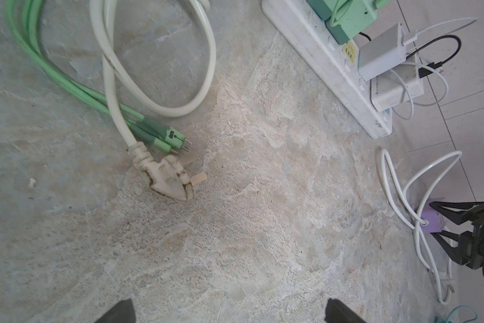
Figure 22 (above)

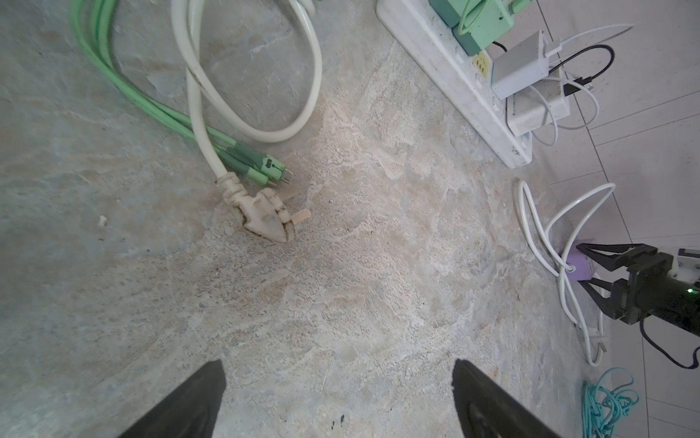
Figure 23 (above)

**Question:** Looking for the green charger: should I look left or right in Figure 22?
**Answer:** Right

